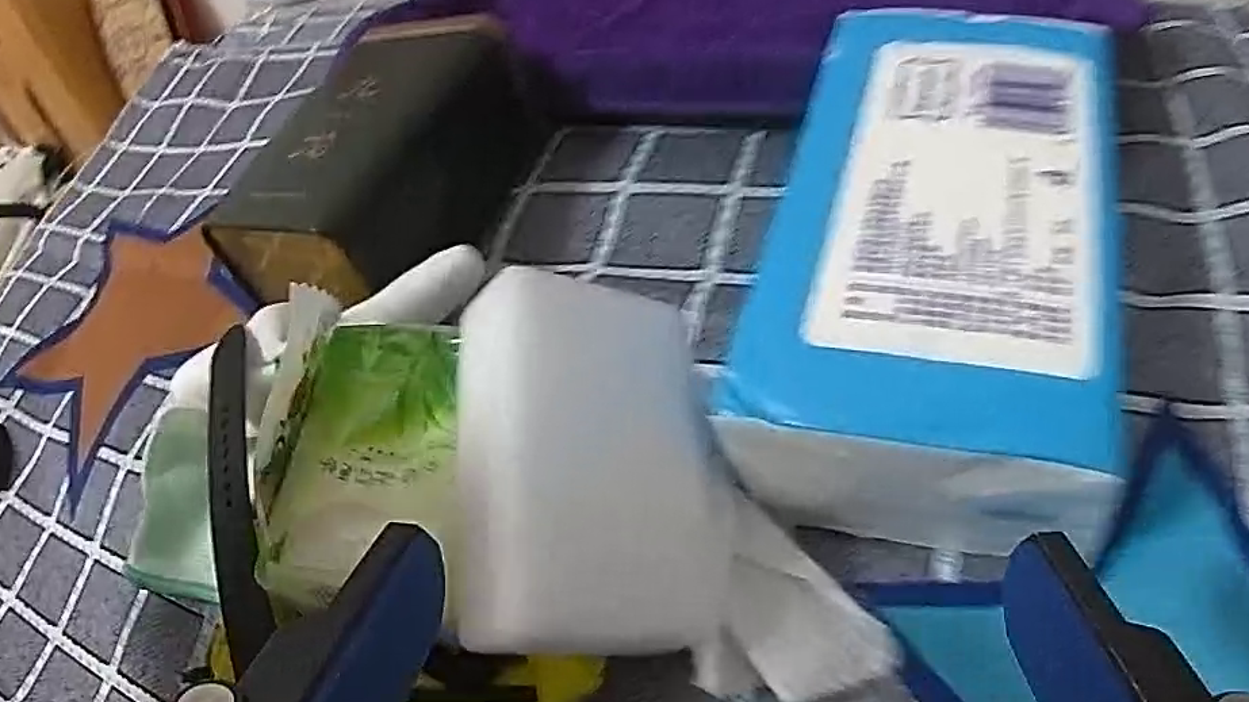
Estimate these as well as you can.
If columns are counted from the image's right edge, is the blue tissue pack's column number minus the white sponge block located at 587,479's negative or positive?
Negative.
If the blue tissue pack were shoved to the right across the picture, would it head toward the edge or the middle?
The edge.
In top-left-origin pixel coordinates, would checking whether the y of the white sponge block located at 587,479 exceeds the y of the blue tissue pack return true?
Yes.
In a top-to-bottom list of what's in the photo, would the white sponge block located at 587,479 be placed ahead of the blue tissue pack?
No.
